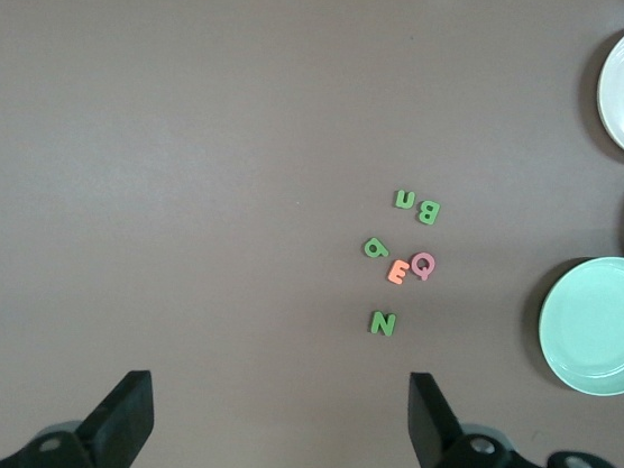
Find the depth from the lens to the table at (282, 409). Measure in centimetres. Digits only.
62.3

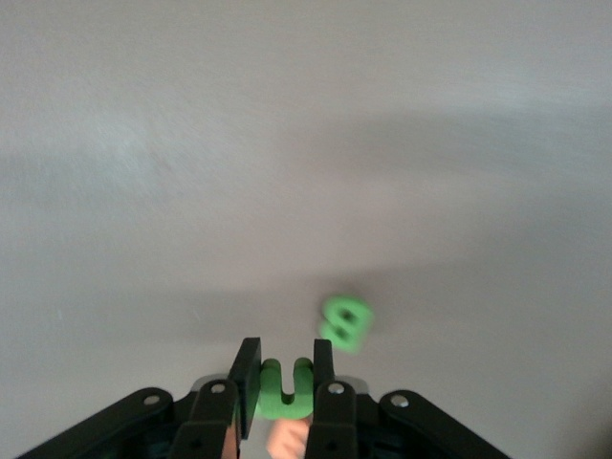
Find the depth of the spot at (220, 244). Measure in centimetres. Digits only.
21.9

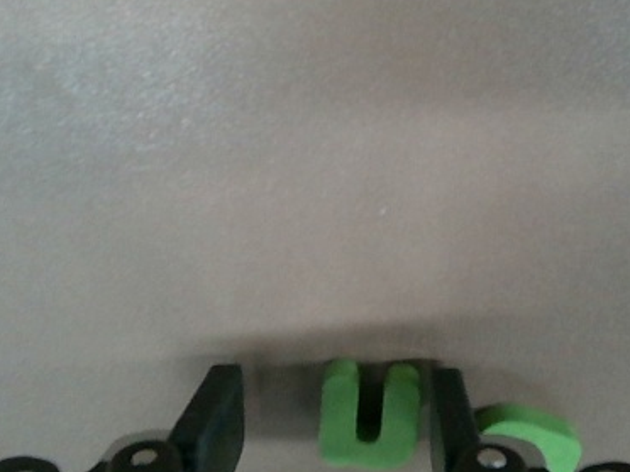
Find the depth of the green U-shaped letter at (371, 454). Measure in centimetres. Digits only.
16.0

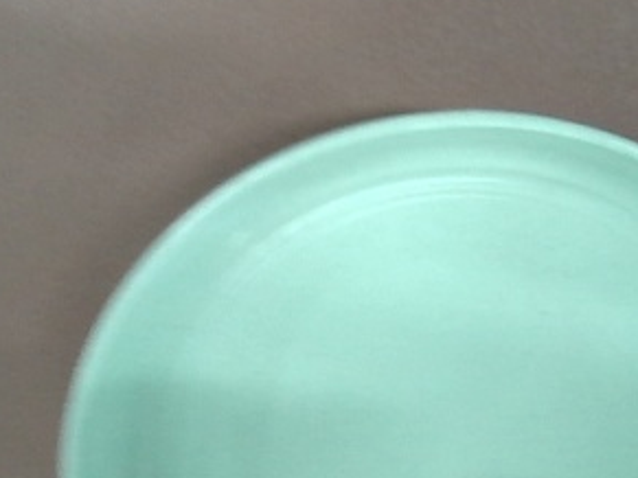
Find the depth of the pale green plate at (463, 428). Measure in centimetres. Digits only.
22.1

